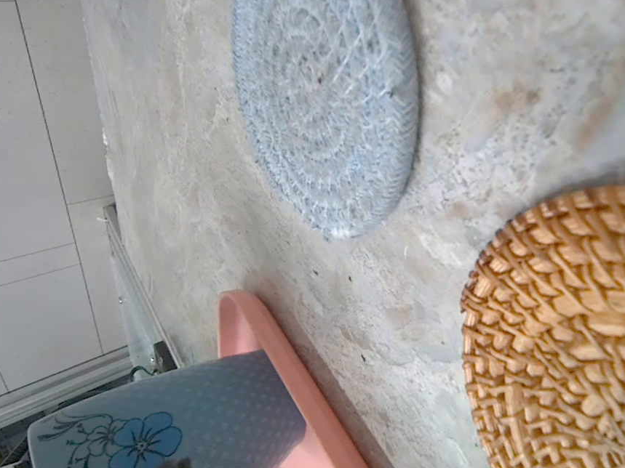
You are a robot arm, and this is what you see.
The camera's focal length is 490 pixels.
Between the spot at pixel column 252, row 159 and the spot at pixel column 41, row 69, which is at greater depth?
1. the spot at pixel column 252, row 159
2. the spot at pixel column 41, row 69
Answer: 2
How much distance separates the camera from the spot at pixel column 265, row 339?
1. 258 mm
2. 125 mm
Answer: 1
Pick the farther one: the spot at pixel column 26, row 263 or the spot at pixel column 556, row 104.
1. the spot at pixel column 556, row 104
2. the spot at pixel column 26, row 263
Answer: 2
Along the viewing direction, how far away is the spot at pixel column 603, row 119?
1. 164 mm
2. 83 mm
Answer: 2
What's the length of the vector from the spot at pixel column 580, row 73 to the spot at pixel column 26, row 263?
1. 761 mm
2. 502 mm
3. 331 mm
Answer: 1
